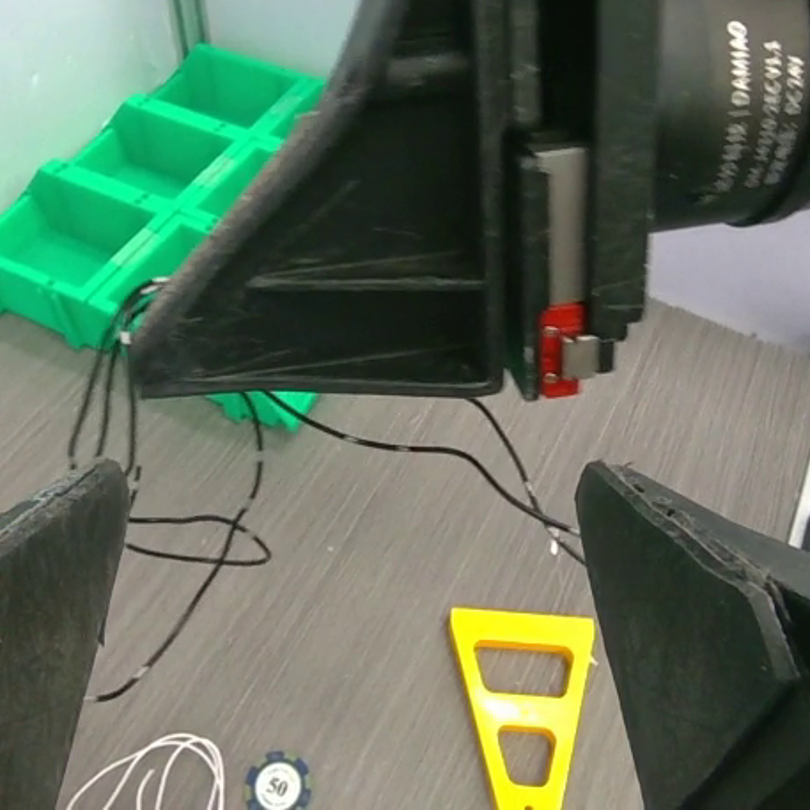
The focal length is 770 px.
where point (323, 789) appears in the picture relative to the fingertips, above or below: Below.
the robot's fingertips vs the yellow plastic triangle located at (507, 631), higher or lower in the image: Higher.
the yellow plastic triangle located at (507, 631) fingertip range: 396 mm.
